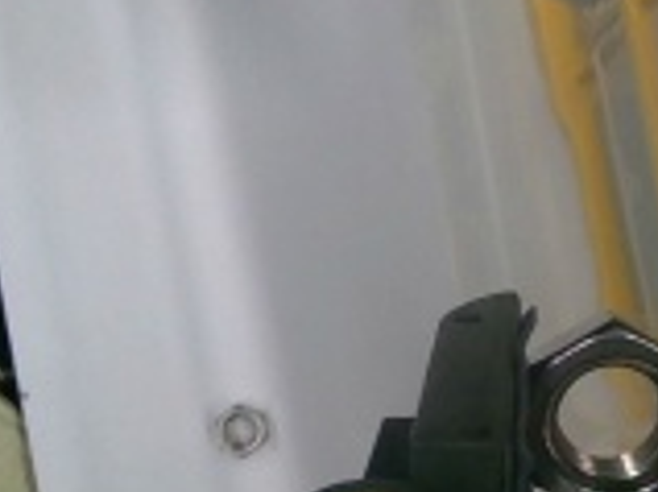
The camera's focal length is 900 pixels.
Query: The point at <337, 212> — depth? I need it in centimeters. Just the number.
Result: 42.2
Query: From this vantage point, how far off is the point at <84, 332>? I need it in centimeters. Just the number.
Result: 42.2
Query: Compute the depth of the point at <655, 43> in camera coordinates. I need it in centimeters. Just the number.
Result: 29.3
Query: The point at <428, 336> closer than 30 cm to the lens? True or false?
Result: False
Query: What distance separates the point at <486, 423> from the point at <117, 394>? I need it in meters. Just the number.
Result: 0.358
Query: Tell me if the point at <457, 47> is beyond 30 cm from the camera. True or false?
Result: True
